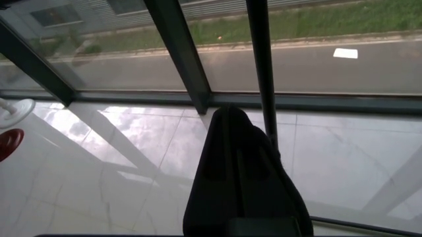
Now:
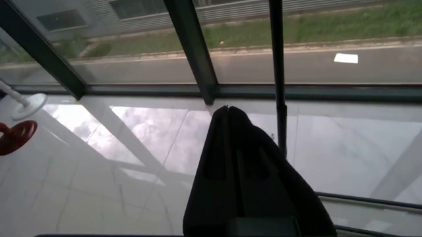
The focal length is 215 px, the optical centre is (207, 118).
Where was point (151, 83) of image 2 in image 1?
[142, 89]
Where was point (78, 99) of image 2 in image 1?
[66, 106]
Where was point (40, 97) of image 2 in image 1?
[27, 103]
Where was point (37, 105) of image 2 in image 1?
[25, 111]
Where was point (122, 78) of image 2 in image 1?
[111, 84]
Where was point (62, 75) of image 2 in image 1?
[47, 81]
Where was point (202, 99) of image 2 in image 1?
[195, 108]
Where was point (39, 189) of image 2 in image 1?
[23, 207]
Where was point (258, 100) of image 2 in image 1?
[256, 110]
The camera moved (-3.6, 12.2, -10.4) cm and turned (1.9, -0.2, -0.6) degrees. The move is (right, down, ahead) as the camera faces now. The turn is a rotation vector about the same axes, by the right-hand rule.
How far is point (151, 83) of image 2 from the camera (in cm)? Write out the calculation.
Same point in image 1: (142, 89)
Lens distortion: small
Without the rotation = (142, 89) rotated by (-1.9, 0.2, 0.6) degrees = (143, 96)
Shift in y = 96 - 83 = 13 px
Pixels from centre = 96 - 118 = -22 px
Depth = (focal length · move down - pixels from centre · move ahead) / shift = (215 · 12.2 - (-22) · (-10.4)) / 13 = (2623 - 228.8) / 13 = 2394.2 / 13 = 184.2 cm
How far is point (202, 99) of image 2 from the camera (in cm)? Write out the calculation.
Same point in image 1: (195, 108)
Lens distortion: small
Without the rotation = (195, 108) rotated by (-1.9, 0.2, 0.6) degrees = (196, 115)
Shift in y = 115 - 99 = 16 px
Pixels from centre = 115 - 118 = -3 px
Depth = (focal length · move down - pixels from centre · move ahead) / shift = (215 · 12.2 - (-3) · (-10.4)) / 16 = (2623 - 31.2) / 16 = 2591.8 / 16 = 162.0 cm
